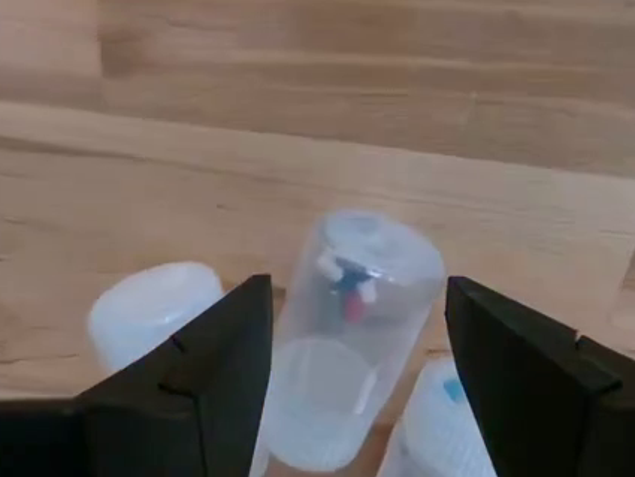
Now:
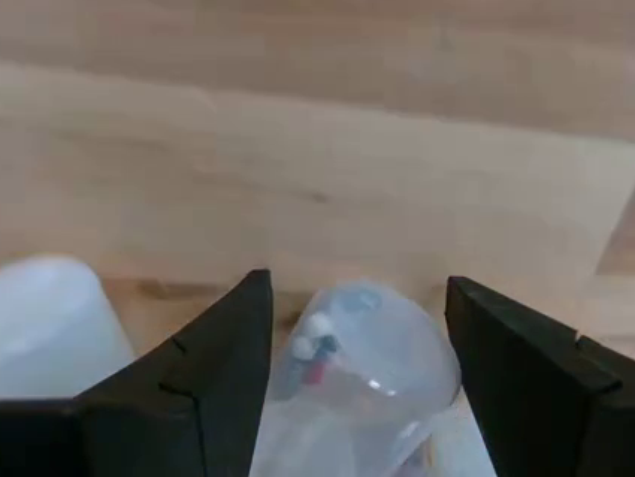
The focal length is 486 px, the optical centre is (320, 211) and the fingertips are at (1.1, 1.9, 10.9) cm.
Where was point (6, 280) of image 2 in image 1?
[155, 277]
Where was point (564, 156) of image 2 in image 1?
[584, 189]
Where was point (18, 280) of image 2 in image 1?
[162, 278]
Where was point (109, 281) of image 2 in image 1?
[227, 281]
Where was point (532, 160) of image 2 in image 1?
[558, 193]
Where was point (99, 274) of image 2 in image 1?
[220, 276]
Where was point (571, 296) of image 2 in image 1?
[600, 313]
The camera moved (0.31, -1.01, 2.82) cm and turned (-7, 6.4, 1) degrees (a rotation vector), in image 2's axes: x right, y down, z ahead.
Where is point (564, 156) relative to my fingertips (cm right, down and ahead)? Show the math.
Match in image 1: (584, 189)
Lens distortion: small
Corrected for the turn = (584, 189) rotated by (7, -6.4, -1) degrees = (519, 128)
Disparity in x = 519 - 564 = -45 px
Pixels from centre = 519 - 320 = 199 px
Depth = (focal length * move right - pixels from centre * move ahead) / disparity = (486 * 0.31 - 199 * 2.82) / (-45) = (150.66 - 561.18) / (-45) = -410.52 / (-45) = 9.1 cm
Right of the camera = (x - centre x) * depth / focal length = (564 - 320) * 9.1 / 486 = 4.6 cm
Down from the camera = (y - centre y) * depth / focal length = (156 - 211) * 9.1 / 486 = -1.0 cm
From the fingertips = (right, down, depth) - fingertips = (4.6, -1.0, 9.1) - (1.1, 1.9, 10.9) = (3.5, -2.9, -1.8) cm
Between the fingers? no
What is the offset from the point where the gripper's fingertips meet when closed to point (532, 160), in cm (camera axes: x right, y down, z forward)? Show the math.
Match in image 1: (558, 193)
Lens distortion: small
Corrected for the turn = (558, 193) rotated by (7, -6.4, -1) degrees = (495, 132)
Disparity in x = 495 - 532 = -37 px
Pixels from centre = 495 - 320 = 175 px
Depth = (focal length * move right - pixels from centre * move ahead) / disparity = (486 * 0.31 - 175 * 2.82) / (-37) = (150.66 - 493.5) / (-37) = -342.84 / (-37) = 9.3 cm
Right of the camera = (x - centre x) * depth / focal length = (532 - 320) * 9.3 / 486 = 4.1 cm
Down from the camera = (y - centre y) * depth / focal length = (160 - 211) * 9.3 / 486 = -1.0 cm
From the fingertips = (right, down, depth) - fingertips = (4.1, -1.0, 9.3) - (1.1, 1.9, 10.9) = (3.0, -2.9, -1.6) cm
Between the fingers? no
